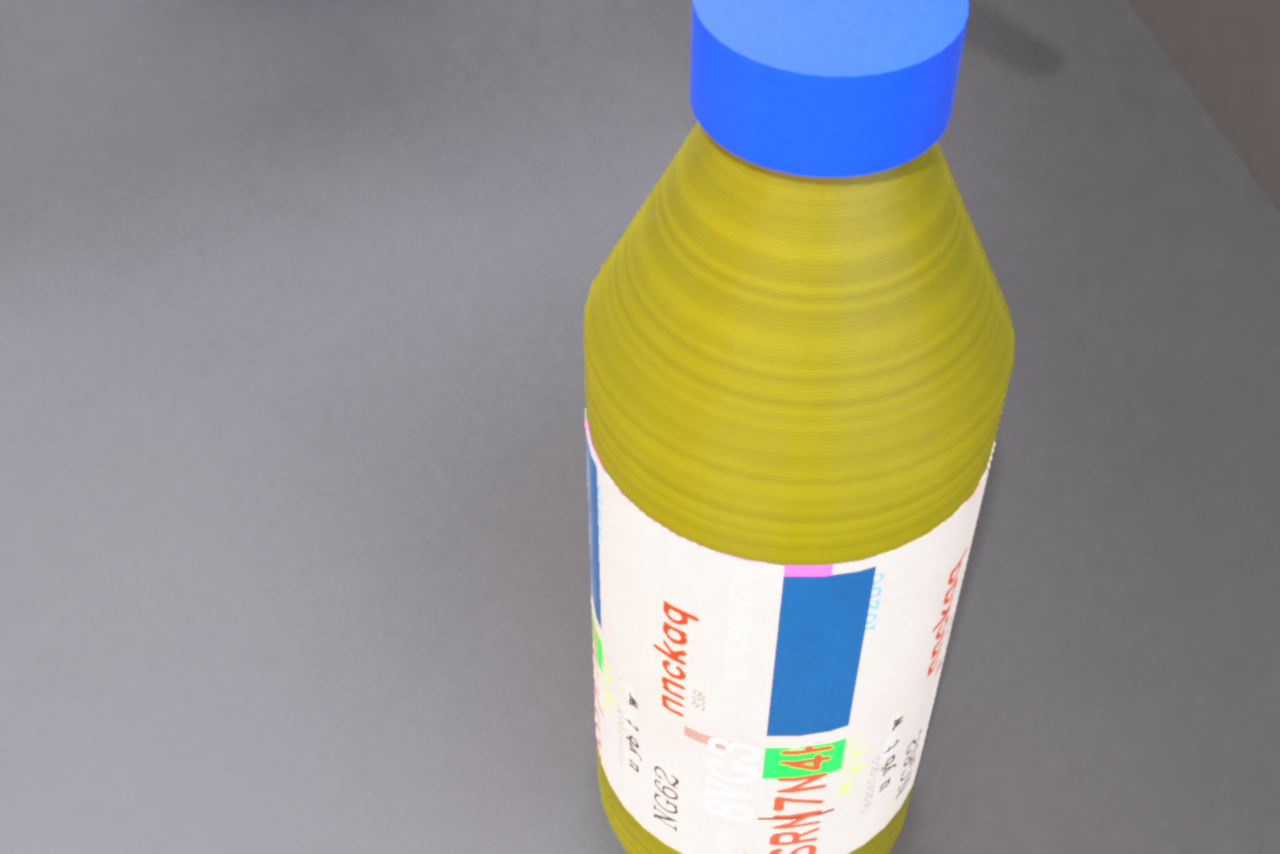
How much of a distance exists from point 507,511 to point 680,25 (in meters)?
0.183

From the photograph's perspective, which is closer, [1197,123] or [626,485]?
[626,485]

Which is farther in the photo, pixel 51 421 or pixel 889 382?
pixel 51 421

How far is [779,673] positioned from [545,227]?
7.79 inches

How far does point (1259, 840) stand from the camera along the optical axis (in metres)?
0.285

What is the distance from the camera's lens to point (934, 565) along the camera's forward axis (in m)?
0.216

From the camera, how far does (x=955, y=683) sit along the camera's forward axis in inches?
12.08

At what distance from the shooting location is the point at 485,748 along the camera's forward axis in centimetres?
29.7

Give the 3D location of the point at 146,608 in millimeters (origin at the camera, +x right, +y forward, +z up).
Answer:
(-97, 319, -36)

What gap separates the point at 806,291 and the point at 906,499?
0.104ft

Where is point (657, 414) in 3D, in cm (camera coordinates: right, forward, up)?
(0.2, 19.8, 0.2)

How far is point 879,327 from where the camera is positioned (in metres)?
0.188

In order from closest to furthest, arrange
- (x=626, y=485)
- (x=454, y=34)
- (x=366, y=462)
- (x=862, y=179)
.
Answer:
(x=862, y=179) < (x=626, y=485) < (x=366, y=462) < (x=454, y=34)

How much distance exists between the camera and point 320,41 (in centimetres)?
45.2

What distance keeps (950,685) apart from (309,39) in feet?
0.858

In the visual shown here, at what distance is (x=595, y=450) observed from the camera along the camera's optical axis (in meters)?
0.218

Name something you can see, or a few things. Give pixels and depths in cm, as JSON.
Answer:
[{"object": "bottle", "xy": [788, 435], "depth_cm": 19.2}]

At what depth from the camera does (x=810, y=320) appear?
0.186 metres
